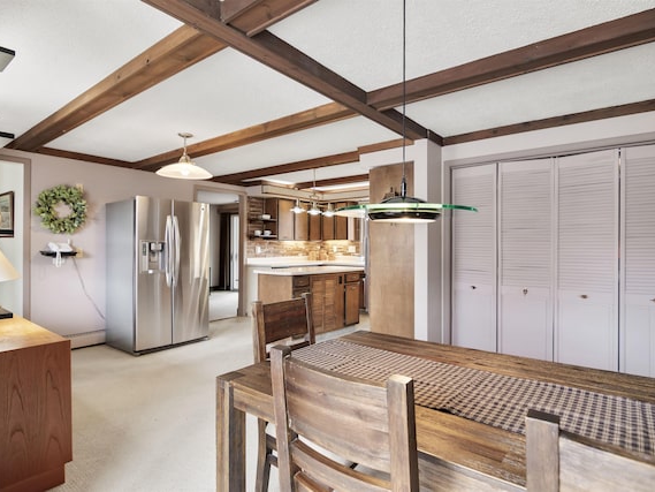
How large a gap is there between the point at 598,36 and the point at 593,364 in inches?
100

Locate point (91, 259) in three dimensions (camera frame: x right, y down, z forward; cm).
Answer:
(-287, 17, 466)

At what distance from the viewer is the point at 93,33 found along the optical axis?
6.47 ft

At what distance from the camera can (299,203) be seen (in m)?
6.94

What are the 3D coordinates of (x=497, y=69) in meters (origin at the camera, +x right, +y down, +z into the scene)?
(0.99, -1.03, 2.11)

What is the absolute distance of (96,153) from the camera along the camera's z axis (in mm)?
4514

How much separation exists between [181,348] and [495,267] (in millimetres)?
3639

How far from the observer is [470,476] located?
0.93 m

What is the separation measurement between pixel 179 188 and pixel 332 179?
240 centimetres

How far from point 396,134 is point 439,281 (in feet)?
5.01

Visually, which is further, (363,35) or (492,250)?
(492,250)

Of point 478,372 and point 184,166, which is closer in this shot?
point 478,372

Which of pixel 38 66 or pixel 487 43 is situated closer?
pixel 487 43

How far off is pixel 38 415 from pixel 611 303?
13.0 feet

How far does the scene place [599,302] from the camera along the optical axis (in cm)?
301

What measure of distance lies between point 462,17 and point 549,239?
7.47ft

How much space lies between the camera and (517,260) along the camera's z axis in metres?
3.42

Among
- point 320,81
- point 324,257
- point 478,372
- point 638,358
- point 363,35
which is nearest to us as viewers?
point 478,372

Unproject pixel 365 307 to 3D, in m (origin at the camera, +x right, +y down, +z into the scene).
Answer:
(0.70, 1.11, 6.71)

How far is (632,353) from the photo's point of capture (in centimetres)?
286

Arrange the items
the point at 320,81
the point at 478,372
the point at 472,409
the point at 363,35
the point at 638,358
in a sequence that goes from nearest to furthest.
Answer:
1. the point at 472,409
2. the point at 478,372
3. the point at 363,35
4. the point at 320,81
5. the point at 638,358

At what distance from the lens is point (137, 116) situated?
323 centimetres

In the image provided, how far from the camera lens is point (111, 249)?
15.2ft
